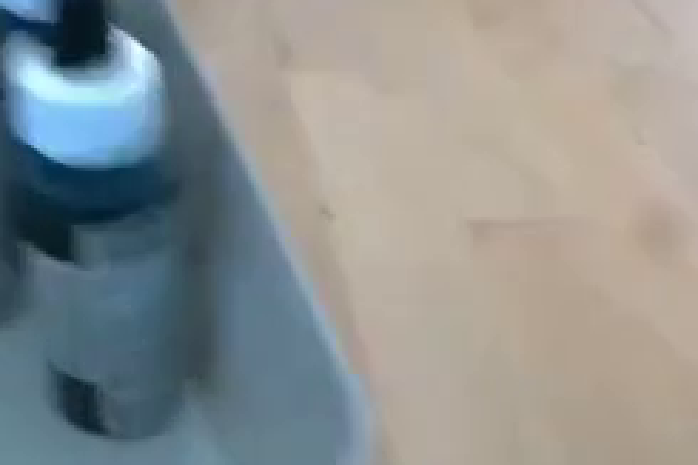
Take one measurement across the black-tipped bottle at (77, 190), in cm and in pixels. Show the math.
Physical size ≈ 3.0 cm
Edge pixels: (22, 197), (169, 179)
Size in pixels = √((169 - 22)² + (197 - 179)²) = 148 px
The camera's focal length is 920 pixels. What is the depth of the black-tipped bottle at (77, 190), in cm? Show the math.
Depth = focal length · physical size / size in pixels = 920 · 3.0 / 148 = 18.6 cm
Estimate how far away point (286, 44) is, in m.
0.390
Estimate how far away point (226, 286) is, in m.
0.221
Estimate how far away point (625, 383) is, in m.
0.266
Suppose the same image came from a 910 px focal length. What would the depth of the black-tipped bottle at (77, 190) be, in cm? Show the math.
Depth = focal length · physical size / size in pixels = 910 · 3.0 / 148 = 18.4 cm
